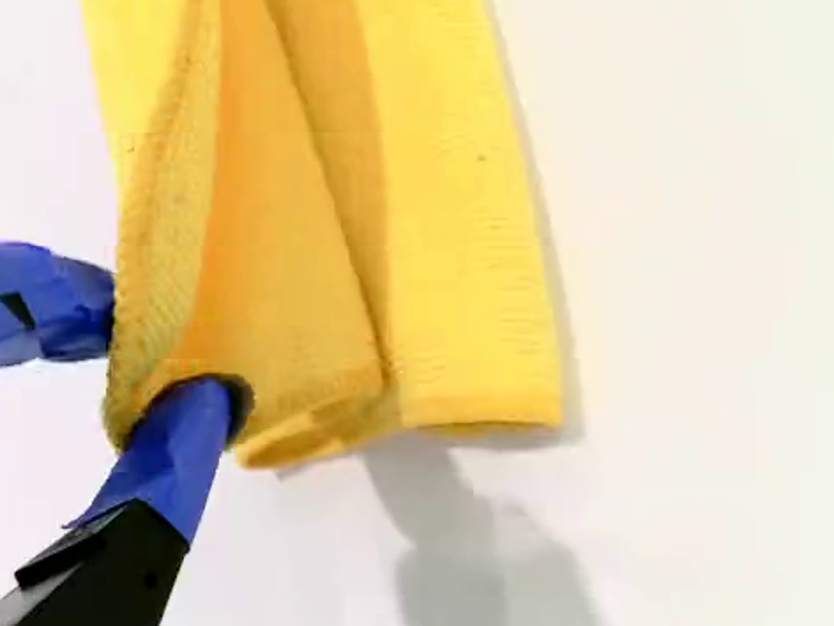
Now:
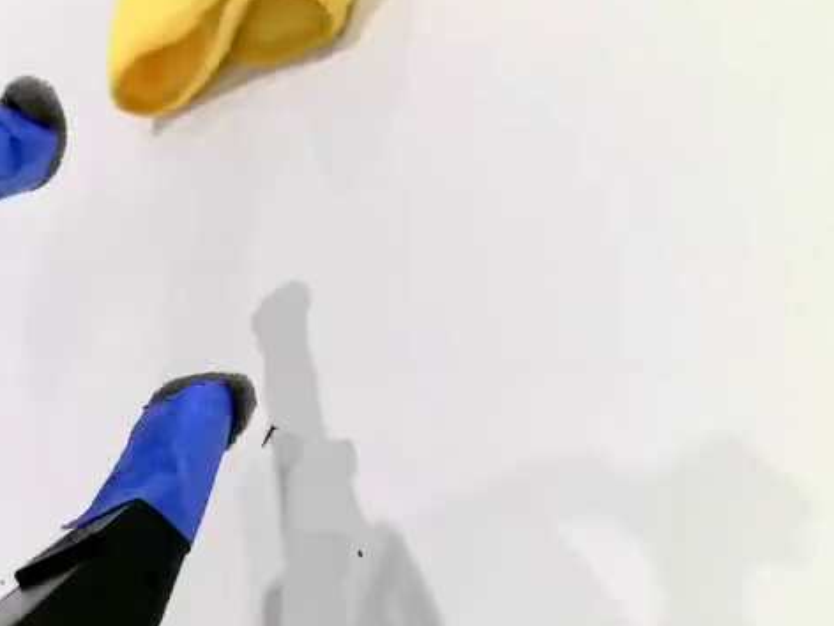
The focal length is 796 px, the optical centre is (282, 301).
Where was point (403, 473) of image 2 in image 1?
out of view
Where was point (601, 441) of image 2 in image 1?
out of view
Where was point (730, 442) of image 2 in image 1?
out of view
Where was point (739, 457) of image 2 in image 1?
out of view
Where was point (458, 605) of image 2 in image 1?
out of view
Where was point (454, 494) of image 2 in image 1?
out of view
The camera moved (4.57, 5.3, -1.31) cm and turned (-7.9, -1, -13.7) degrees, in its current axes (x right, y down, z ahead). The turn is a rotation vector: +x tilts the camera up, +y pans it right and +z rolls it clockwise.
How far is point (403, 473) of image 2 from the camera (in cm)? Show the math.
Same point in image 1: out of view, so can't triangulate
Estimated depth ~ 16.2 cm
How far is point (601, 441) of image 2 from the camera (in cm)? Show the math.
Same point in image 1: out of view, so can't triangulate
Estimated depth ~ 13.3 cm
